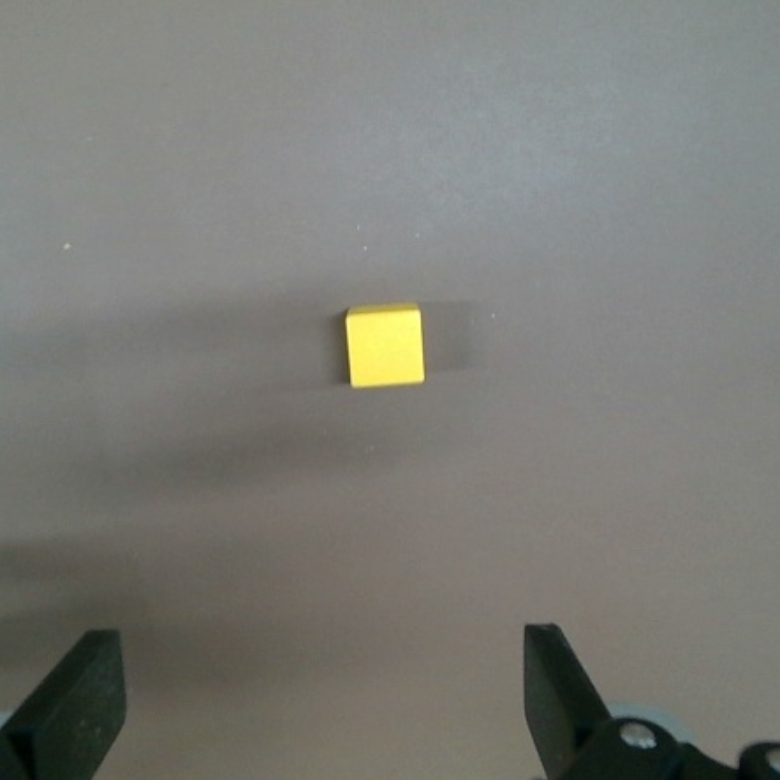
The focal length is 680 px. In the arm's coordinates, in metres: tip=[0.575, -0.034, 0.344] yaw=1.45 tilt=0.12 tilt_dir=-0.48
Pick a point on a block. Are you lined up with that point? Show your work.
Block: at (384, 345)
Going straight down, the gripper lands at: (367, 374)
Gap right in the picture ≈ 0.012 m
Gap up in the picture ≈ 0.021 m
Picture right, in the arm's axes = (cos(yaw), sin(yaw)) = (cos(1.45), sin(1.45)) = (0.121, 0.993)
Picture up, in the arm's axes = (-sin(yaw), cos(yaw)) = (-0.993, 0.121)
Move = gap right × picture right + gap up × picture up = 0.012 × (0.121, 0.993) + 0.021 × (-0.993, 0.121) = (-0.019, 0.014) m
Goal = tip + move = (0.575, -0.034) + (-0.019, 0.014) = (0.556, -0.020) m
Length of the move = √((-0.019)² + 0.014²) = 0.024 m
Lined up (within 0.02 m)? 0.024 ≥ 0.02, so no
